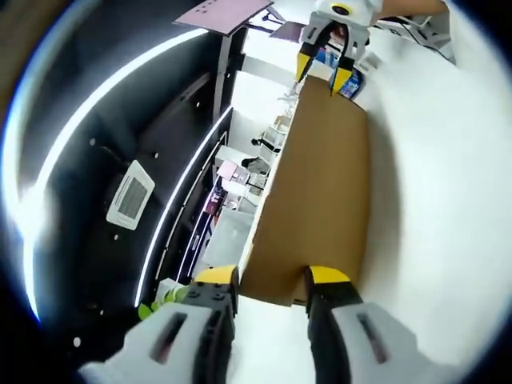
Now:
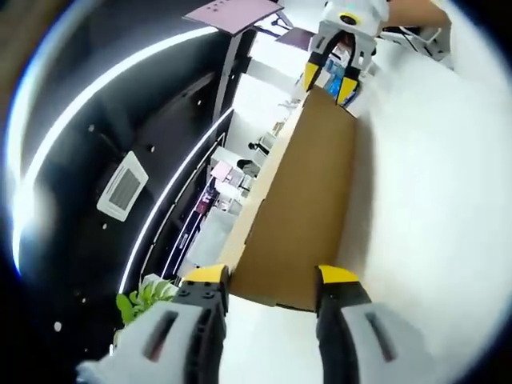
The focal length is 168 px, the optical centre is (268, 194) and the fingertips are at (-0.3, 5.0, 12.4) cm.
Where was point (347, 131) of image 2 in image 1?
[358, 123]
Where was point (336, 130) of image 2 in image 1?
[344, 121]
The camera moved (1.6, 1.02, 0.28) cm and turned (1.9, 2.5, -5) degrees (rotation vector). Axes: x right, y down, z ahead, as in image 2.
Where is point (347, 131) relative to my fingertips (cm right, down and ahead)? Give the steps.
Match in image 1: (358, 123)
Lens distortion: too large to triangulate
Depth by eye: about 21.0 cm
Right of the camera: about 11.3 cm
Down from the camera: about -9.0 cm
From the fingertips = (right, down, depth) - fingertips = (11.3, -9.0, 21.0) - (-0.3, 5.0, 12.4) = (11.6, -14.0, 8.6) cm
Between the fingers? no
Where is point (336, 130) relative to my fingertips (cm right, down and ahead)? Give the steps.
Match in image 1: (344, 121)
Lens distortion: too large to triangulate
Depth by eye: about 19.9 cm
Right of the camera: about 9.0 cm
Down from the camera: about -8.5 cm
From the fingertips = (right, down, depth) - fingertips = (9.0, -8.5, 19.9) - (-0.3, 5.0, 12.4) = (9.3, -13.5, 7.5) cm
Between the fingers? no
